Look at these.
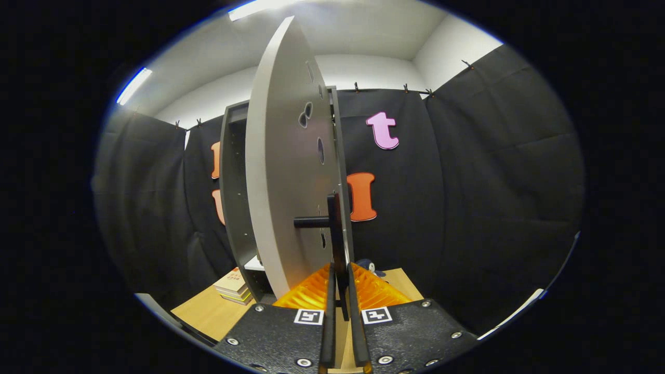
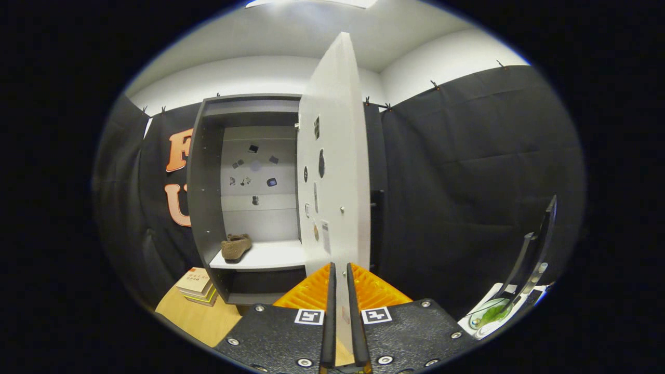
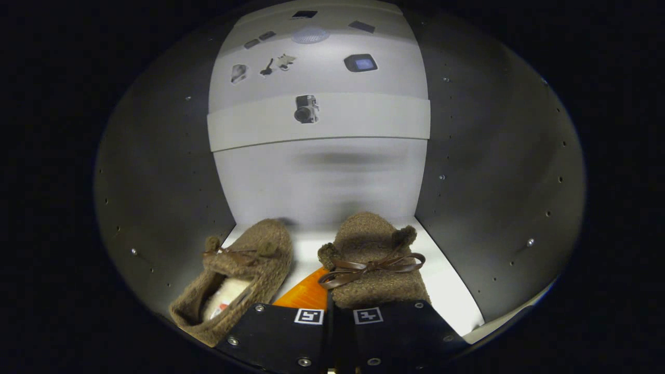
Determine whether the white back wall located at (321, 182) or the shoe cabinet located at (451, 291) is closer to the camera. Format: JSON {"result": "shoe cabinet"}
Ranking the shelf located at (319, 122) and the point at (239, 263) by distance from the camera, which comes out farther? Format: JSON {"result": "shelf located at (319, 122)"}
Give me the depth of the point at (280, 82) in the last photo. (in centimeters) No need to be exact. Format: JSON {"result_cm": 18}
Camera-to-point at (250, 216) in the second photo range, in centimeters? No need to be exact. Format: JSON {"result_cm": 69}
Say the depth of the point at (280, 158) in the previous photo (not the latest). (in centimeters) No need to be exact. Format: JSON {"result_cm": 75}
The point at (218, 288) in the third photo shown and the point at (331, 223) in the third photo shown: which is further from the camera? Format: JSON {"result": "point at (331, 223) in the third photo shown"}
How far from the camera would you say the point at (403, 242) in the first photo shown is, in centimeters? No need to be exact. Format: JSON {"result_cm": 89}
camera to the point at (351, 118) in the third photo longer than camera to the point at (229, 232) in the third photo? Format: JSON {"result": false}
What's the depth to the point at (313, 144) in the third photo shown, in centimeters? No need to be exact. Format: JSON {"result_cm": 22}
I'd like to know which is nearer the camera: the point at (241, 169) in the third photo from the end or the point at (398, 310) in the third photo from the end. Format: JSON {"result": "point at (398, 310) in the third photo from the end"}
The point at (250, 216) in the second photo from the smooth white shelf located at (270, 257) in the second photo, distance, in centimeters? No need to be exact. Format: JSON {"result_cm": 27}
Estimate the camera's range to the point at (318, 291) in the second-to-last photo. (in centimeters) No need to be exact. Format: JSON {"result_cm": 10}
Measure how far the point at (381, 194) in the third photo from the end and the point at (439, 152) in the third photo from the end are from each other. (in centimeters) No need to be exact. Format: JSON {"result_cm": 51}
